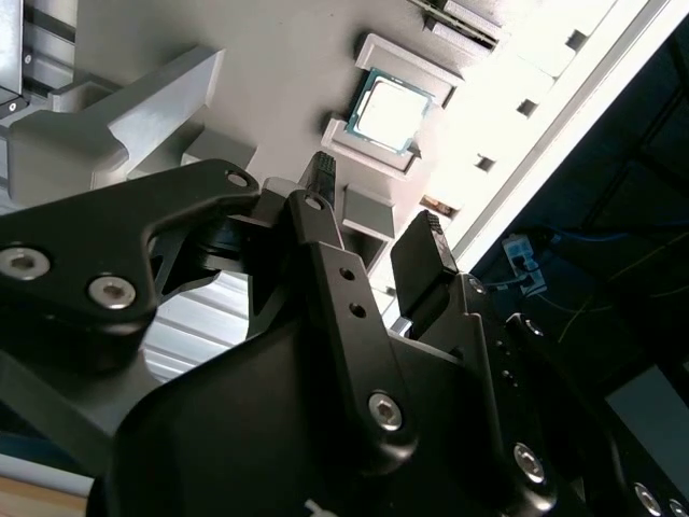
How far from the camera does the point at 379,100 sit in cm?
22.9

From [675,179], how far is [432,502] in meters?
1.37

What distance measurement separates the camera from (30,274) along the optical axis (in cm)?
6.2

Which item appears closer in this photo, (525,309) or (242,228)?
(242,228)

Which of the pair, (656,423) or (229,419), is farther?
(656,423)

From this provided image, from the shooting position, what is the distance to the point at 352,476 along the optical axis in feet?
0.21

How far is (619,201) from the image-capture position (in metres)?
1.15

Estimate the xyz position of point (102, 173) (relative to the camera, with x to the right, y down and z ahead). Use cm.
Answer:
(-7.0, -2.4, 12.3)

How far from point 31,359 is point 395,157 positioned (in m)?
0.22

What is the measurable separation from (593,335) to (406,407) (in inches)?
64.88

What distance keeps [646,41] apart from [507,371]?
0.23 metres

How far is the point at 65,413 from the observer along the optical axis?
61 millimetres

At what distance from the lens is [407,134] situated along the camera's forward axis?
23.9 centimetres

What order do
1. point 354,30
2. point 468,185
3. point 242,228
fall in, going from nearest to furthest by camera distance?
1. point 242,228
2. point 354,30
3. point 468,185

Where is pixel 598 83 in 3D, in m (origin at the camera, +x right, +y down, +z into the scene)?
(0.144, -0.097, 0.237)

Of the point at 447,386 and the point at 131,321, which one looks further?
the point at 447,386

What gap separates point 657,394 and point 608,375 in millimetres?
158

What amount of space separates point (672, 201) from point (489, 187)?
118.1 centimetres

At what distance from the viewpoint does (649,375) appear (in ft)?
4.90

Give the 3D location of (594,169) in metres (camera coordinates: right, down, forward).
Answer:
(0.657, -0.226, 1.102)

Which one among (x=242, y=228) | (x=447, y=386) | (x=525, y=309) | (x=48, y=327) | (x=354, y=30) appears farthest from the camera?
(x=525, y=309)

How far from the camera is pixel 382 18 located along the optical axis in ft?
0.72

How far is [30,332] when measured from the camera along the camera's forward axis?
0.06m
